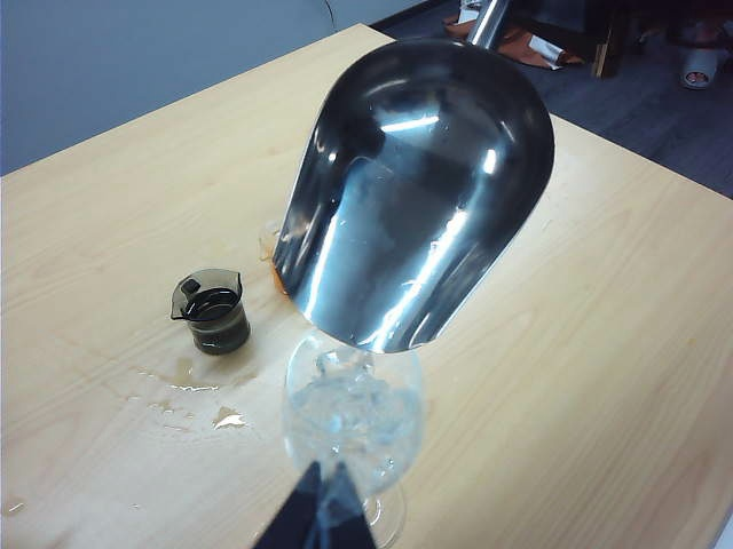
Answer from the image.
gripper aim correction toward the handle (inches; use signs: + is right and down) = (+3, -2)
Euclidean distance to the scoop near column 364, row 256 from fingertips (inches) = 7
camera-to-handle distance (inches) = 11
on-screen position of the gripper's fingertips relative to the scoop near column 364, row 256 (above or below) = below
